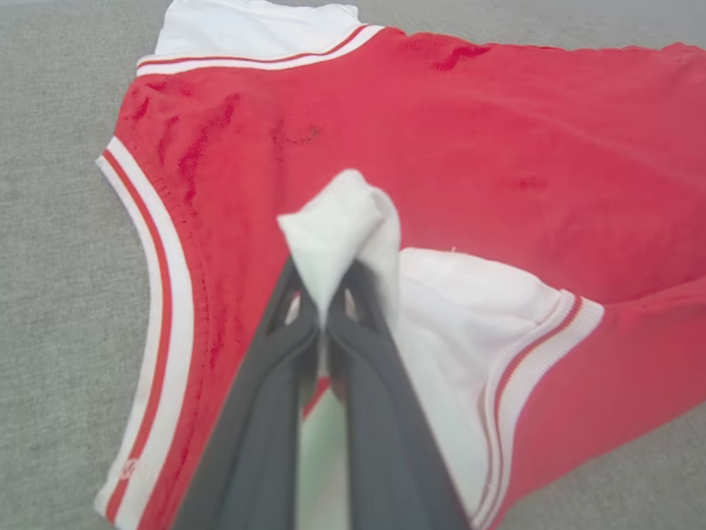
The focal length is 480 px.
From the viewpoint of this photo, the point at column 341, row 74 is 11 in away.
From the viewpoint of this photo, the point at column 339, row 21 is 13 in away.
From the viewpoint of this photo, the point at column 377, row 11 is 14 in away.
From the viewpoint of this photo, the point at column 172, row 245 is 8 in away.
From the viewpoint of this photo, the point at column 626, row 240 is 10 in away.
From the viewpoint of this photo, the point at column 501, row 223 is 10 in away.
